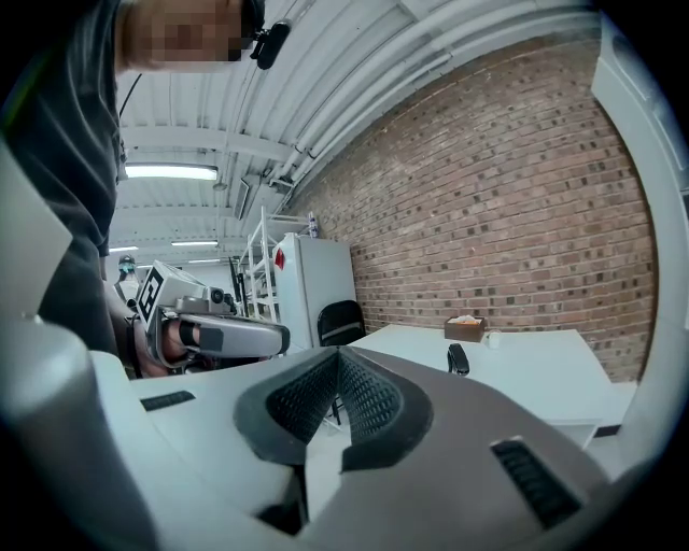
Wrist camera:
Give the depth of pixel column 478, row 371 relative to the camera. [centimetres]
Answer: 45.0 centimetres
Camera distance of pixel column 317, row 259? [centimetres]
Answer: 122.9 centimetres
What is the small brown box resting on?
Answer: The small brown box is on the white table.
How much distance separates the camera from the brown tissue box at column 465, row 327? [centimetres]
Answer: 70.4 centimetres
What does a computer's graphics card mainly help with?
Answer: It mainly helps the computer draw images and video on the screen.
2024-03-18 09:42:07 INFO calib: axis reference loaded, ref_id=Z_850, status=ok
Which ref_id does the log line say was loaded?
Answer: The log line says the ref_id is Z_850.
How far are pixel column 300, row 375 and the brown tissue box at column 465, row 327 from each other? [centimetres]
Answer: 94.5 centimetres
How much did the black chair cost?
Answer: Can't tell from the photo.
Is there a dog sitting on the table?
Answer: No, there is no dog on the table.
